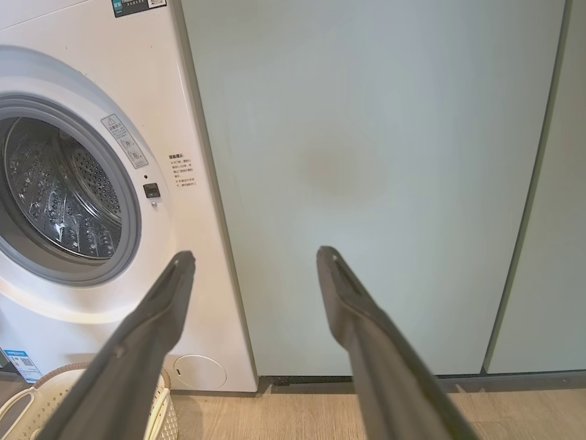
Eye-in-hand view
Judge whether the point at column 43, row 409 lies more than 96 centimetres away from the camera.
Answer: Nope
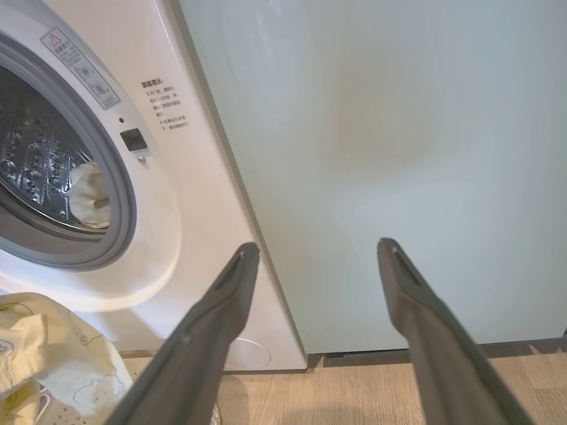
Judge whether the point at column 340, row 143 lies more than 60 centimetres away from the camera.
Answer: Nope
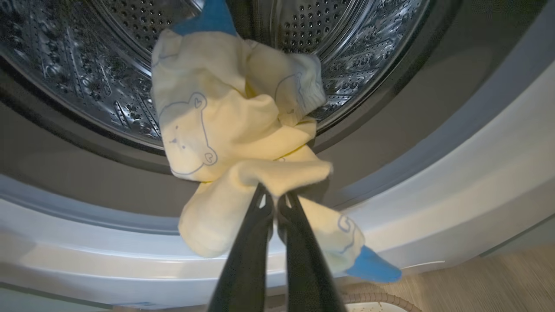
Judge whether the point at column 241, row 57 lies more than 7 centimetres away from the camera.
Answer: Yep
